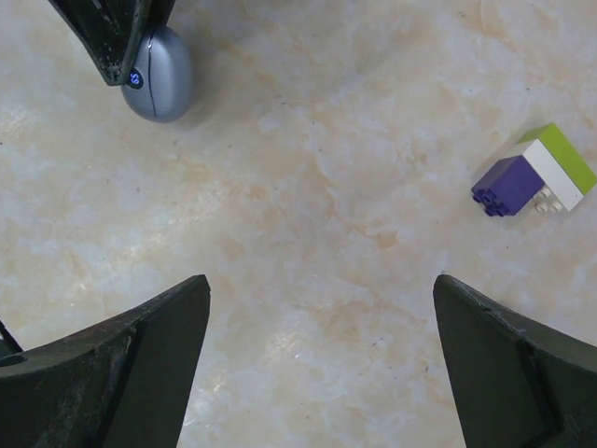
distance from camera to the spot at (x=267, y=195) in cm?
Around 32.5 cm.
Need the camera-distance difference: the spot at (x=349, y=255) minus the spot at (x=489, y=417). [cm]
Around 23.7 cm.
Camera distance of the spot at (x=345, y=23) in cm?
Around 32.6 cm.
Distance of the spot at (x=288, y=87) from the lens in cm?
Around 32.4 cm.
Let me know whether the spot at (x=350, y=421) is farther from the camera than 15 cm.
Yes.
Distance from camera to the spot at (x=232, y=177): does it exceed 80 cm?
No.
